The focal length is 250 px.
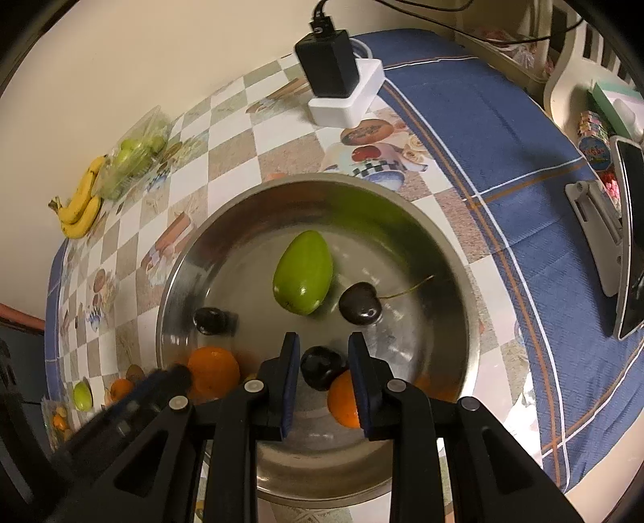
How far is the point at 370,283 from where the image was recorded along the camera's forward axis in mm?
170

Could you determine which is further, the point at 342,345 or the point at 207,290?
the point at 207,290

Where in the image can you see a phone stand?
(604, 241)

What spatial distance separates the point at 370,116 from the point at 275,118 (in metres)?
0.117

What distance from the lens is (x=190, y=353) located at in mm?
188

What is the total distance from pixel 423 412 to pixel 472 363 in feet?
0.219

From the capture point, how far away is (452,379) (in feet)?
0.389

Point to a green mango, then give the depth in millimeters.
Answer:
(304, 279), 149 millimeters

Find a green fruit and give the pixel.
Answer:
(83,395)

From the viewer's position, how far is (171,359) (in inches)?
6.84

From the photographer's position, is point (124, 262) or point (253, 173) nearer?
point (253, 173)

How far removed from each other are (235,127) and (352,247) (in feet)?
0.792

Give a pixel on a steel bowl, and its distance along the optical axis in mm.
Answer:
(451, 282), 128 mm

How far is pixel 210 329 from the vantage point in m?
0.182

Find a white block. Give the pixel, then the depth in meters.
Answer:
(337,112), 0.201 meters

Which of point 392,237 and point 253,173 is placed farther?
point 253,173

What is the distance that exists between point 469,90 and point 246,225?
30.2cm

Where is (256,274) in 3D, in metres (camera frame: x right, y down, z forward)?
(-0.053, -0.002, 0.198)

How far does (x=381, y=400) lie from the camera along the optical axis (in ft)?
0.246

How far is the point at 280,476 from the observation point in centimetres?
13.3

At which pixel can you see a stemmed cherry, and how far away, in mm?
(360,305), 149 mm

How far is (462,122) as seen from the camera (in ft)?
0.601

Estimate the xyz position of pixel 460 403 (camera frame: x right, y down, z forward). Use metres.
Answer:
(0.048, 0.044, 0.067)
